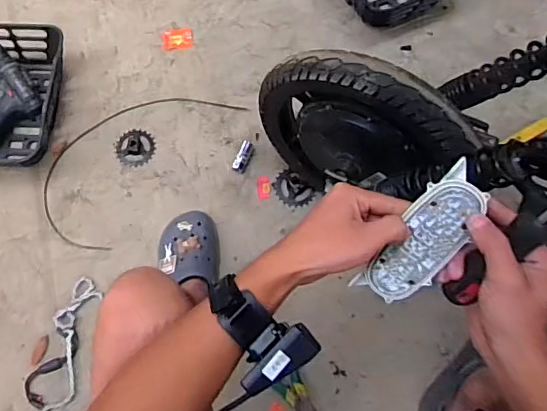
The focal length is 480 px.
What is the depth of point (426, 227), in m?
0.414
